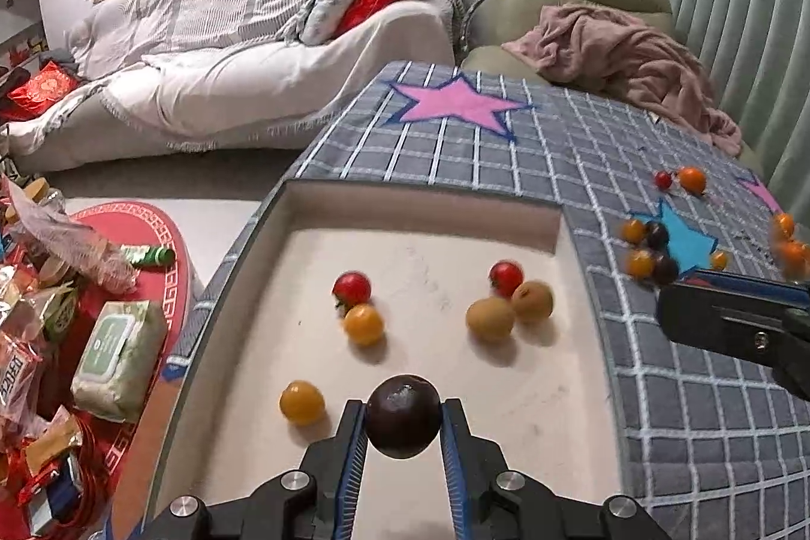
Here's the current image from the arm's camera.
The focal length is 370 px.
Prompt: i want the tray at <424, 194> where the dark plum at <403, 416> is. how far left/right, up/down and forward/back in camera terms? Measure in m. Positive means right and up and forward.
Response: (-0.015, -0.115, -0.145)

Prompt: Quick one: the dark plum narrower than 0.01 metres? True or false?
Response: false

